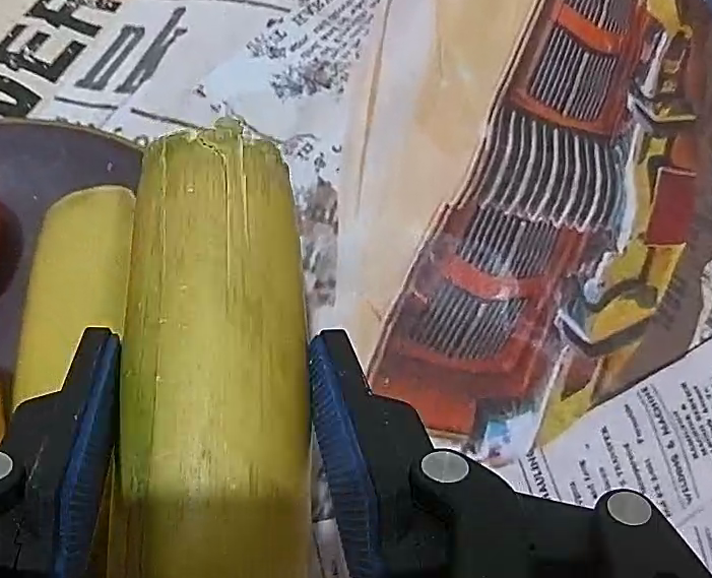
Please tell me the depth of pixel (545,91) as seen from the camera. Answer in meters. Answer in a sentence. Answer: Relative to the camera, pixel (545,91) sits at a depth of 0.243 meters.
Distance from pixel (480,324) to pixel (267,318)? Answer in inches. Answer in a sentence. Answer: The distance from pixel (267,318) to pixel (480,324) is 3.7 inches.
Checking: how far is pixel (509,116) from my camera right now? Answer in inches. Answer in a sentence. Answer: Seen from the camera, pixel (509,116) lies at a depth of 9.2 inches.
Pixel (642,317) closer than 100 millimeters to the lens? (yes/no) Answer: No.
